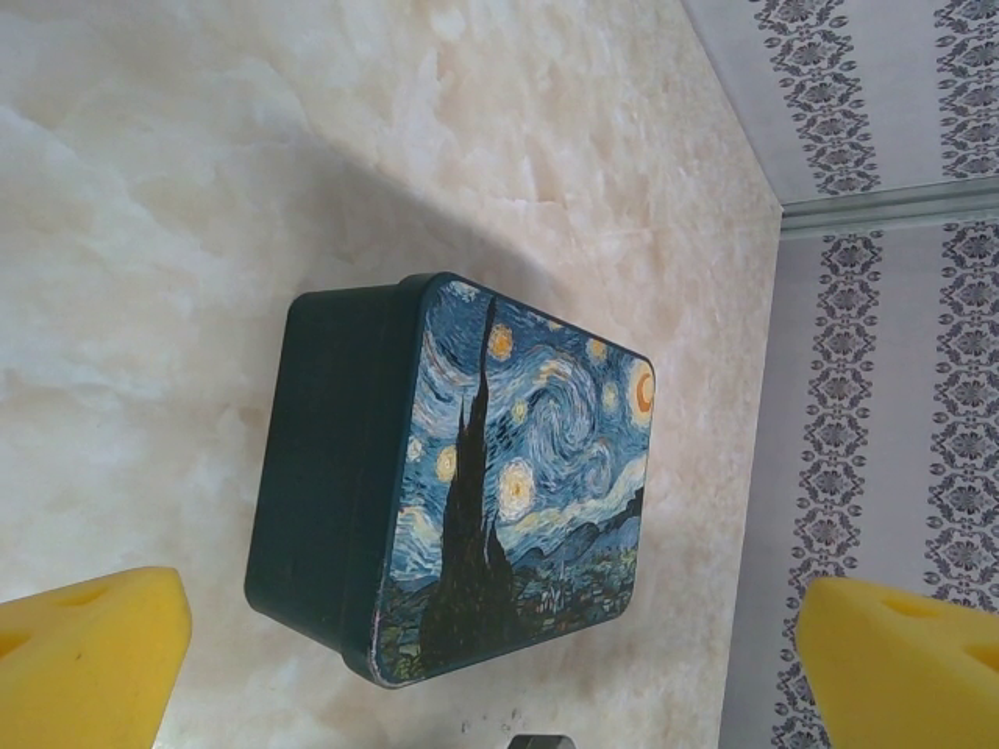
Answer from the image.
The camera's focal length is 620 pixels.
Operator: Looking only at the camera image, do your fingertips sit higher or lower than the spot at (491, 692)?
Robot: higher
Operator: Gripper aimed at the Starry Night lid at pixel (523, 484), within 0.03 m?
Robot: no
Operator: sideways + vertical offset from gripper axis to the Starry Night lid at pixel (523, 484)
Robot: 0.011 m to the right / 0.064 m down
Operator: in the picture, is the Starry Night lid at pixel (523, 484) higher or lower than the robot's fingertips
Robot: higher
